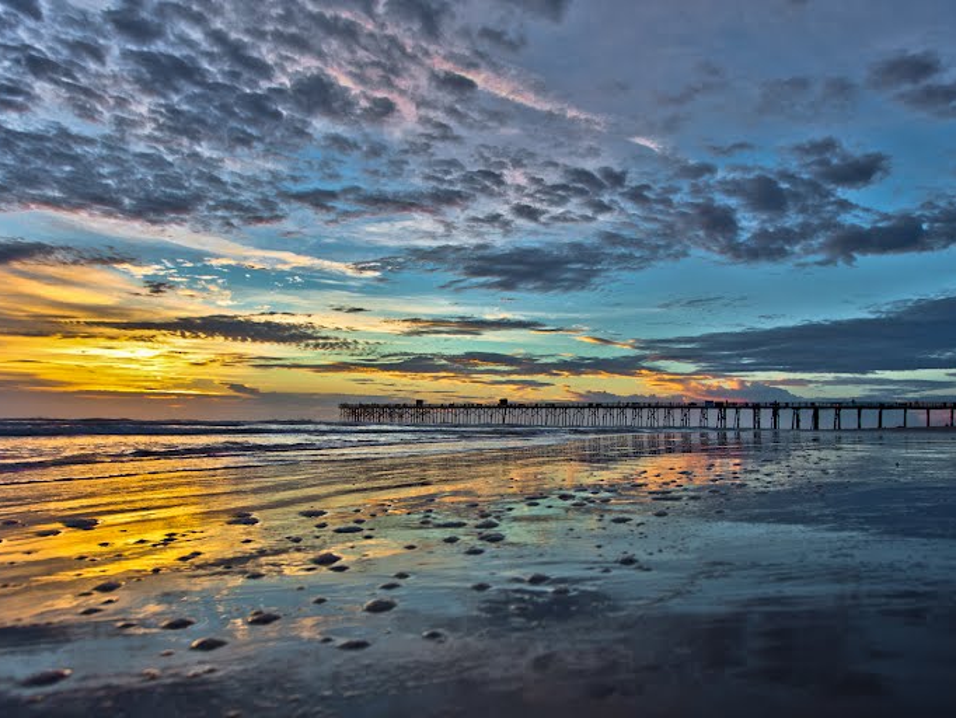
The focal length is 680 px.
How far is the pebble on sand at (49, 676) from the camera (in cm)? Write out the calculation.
Edge pixels: (20, 682), (71, 673)
True span: about 24.5 cm
Apparent span = sqrt((71 - 20)^2 + (682 - 673)^2) = 52 px
Distance = focal length * true span / apparent span = 680 * 24.5 / 52 = 320.4 cm
